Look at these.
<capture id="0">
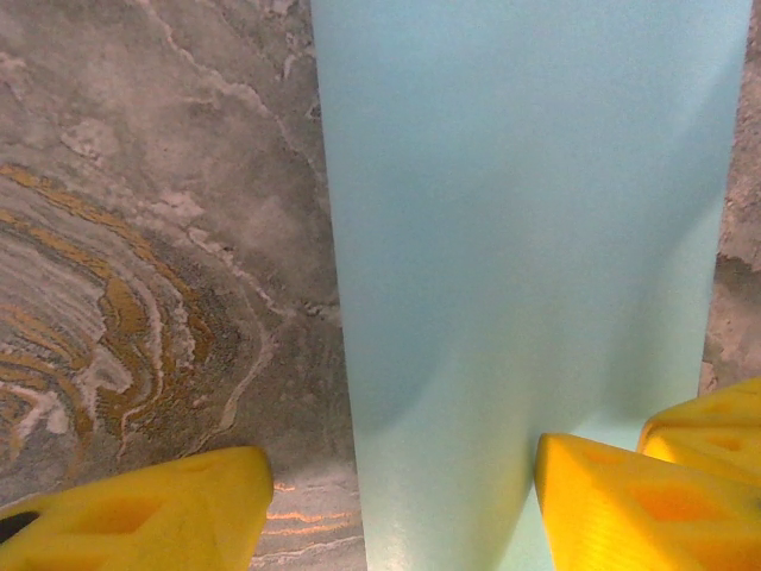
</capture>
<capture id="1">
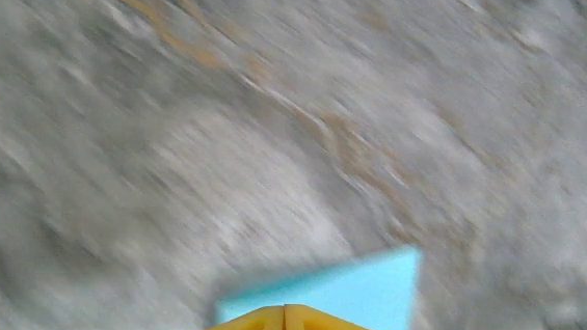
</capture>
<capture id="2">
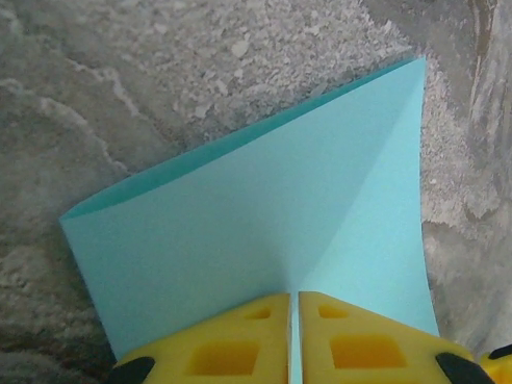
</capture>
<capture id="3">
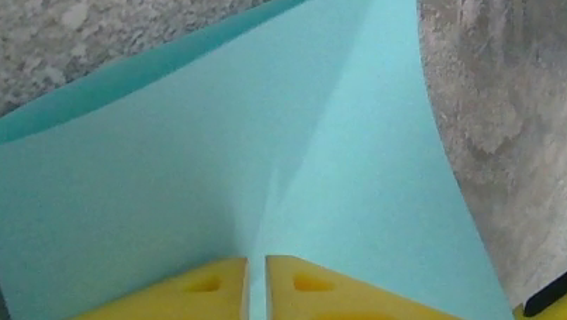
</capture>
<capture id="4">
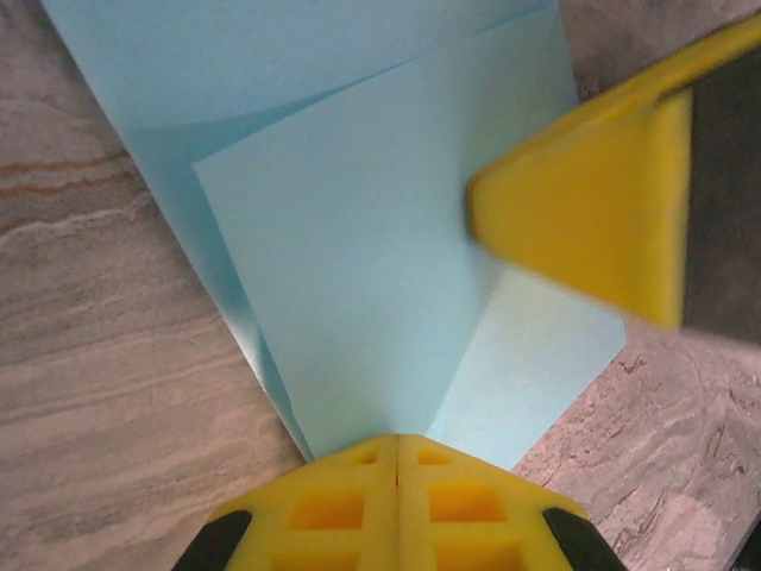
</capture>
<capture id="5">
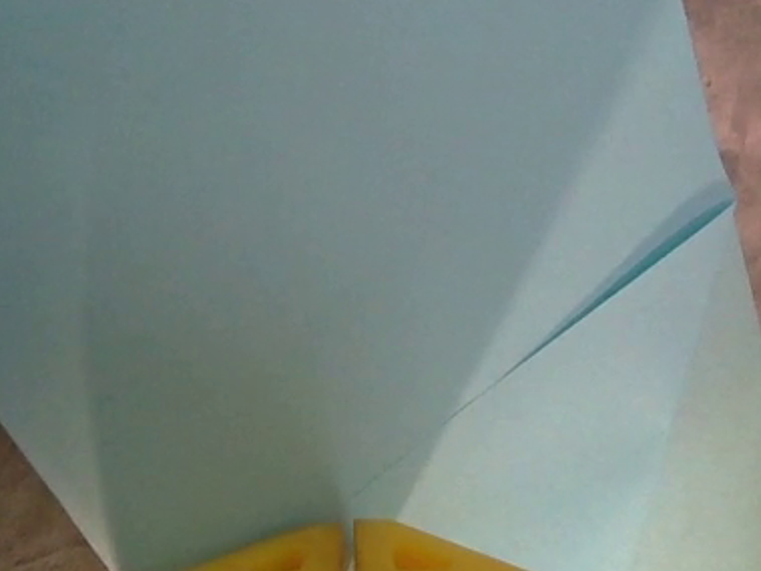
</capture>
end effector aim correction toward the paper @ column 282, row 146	left by 0.6 cm / up by 4.8 cm
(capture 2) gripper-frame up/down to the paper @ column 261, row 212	up by 2.5 cm
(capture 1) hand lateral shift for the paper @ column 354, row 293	right by 2.8 cm
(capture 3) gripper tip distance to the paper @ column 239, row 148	2.4 cm
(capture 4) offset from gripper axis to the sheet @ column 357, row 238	left by 0.7 cm / up by 4.4 cm
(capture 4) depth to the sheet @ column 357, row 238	8.3 cm
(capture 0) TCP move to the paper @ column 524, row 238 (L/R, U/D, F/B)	right by 2.5 cm / up by 4.2 cm / forward by 1.6 cm
